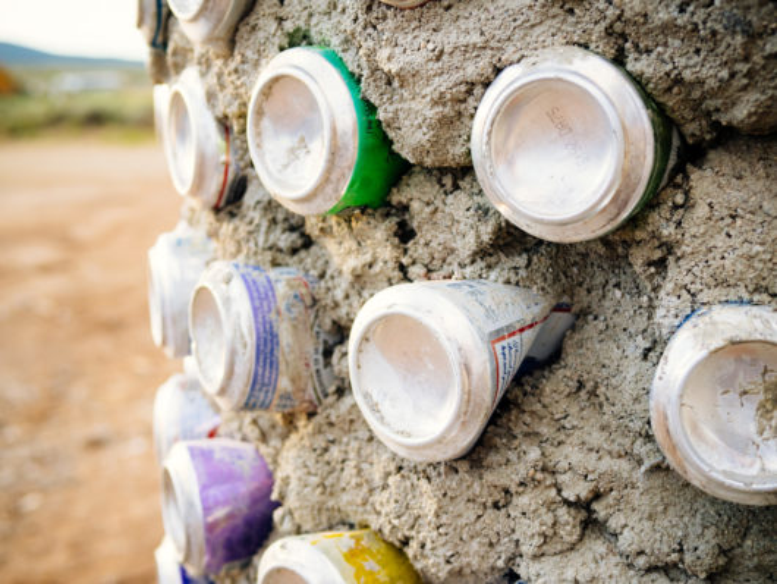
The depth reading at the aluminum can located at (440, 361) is 381 mm.
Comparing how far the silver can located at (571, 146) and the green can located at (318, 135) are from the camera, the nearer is the silver can.
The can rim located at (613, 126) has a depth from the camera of 344 mm.
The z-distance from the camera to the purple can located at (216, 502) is 492 mm.
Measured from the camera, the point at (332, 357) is 469 mm away.
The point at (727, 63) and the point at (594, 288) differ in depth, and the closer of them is the point at (727, 63).
